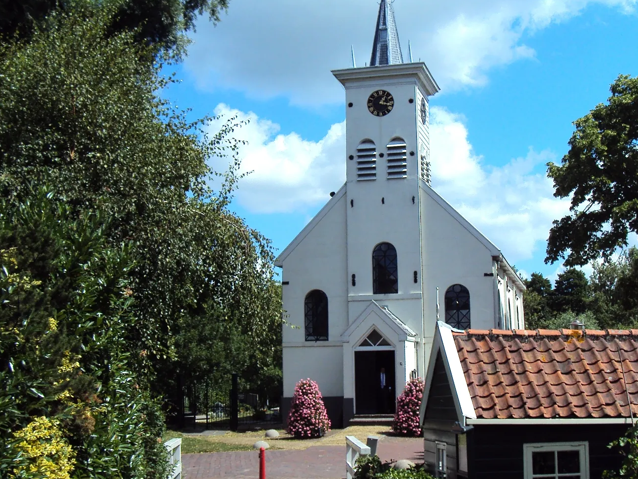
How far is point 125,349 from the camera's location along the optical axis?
1160 centimetres

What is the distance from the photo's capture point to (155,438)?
40.5ft

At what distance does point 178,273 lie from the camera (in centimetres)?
1469

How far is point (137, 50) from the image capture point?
1647 centimetres

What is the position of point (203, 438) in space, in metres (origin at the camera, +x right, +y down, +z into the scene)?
(-3.99, 6.93, 29.63)

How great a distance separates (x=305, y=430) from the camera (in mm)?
29298

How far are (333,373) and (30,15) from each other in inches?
742

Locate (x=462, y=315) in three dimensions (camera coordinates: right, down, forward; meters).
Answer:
(5.46, 2.90, 31.96)

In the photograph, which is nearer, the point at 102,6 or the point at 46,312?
the point at 46,312

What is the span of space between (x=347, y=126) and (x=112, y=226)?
21308 millimetres

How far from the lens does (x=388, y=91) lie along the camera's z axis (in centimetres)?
3384

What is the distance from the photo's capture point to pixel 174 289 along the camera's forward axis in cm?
1469

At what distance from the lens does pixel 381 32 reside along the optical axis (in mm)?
36285

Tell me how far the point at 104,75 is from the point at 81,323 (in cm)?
692

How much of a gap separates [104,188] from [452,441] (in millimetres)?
6603

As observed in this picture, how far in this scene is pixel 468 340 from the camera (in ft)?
34.0

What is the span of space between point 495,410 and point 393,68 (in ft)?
83.6

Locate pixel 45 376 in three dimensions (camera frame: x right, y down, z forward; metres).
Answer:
(-2.18, 1.10, 6.95)

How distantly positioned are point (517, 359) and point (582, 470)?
1.52 meters

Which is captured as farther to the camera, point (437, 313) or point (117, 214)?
point (437, 313)

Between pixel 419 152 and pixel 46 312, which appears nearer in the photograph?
pixel 46 312

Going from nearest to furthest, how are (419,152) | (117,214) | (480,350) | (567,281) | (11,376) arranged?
(11,376), (480,350), (117,214), (419,152), (567,281)

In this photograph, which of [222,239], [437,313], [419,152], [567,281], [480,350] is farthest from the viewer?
[567,281]
